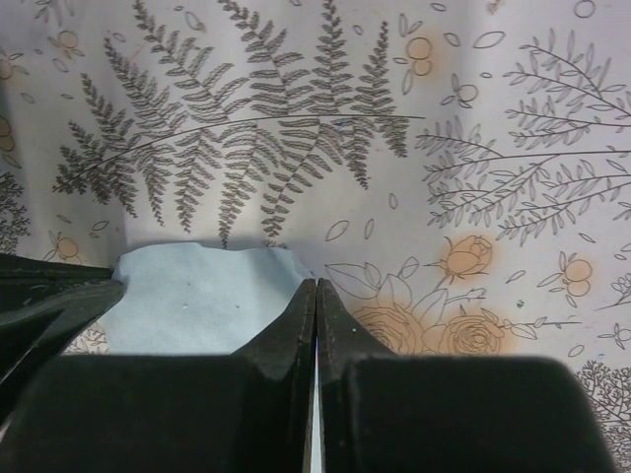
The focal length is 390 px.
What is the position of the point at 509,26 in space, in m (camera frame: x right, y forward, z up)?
(0.068, 0.136, 0.076)

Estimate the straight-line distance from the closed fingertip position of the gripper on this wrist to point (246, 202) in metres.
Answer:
0.049

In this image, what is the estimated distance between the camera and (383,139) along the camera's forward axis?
15.2 cm

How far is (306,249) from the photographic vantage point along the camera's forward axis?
16.9 centimetres

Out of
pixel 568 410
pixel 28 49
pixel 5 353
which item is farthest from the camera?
pixel 28 49

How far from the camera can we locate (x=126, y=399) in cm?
3.1

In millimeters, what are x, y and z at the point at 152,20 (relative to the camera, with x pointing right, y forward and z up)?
(-65, 149, 86)

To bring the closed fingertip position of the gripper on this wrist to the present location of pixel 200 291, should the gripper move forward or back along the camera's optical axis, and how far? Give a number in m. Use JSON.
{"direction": "forward", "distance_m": 0.031}

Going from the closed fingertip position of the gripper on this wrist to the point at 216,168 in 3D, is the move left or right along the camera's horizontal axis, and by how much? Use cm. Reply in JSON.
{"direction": "left", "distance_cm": 4.2}

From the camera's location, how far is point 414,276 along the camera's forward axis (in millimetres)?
166

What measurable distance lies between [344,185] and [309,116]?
0.101ft

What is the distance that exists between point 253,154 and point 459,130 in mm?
82

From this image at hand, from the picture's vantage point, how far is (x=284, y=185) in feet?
0.531

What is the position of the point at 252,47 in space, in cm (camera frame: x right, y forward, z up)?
(-2.6, 14.8, 7.4)

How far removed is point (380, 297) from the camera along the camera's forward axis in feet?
0.561

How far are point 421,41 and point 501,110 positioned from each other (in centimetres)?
3.9

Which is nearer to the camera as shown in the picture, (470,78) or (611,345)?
(470,78)

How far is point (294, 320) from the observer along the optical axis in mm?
100

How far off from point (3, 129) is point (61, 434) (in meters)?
0.195

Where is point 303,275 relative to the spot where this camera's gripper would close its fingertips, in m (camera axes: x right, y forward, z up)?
(-0.005, 0.023, 0.004)

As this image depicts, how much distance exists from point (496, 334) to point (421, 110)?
102 millimetres

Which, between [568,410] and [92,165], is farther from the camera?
[92,165]

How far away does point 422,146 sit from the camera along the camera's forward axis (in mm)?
151

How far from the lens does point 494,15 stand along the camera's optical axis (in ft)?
0.445

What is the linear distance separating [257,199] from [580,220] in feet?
0.429

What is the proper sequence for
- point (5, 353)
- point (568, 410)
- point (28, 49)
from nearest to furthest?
point (568, 410) → point (5, 353) → point (28, 49)
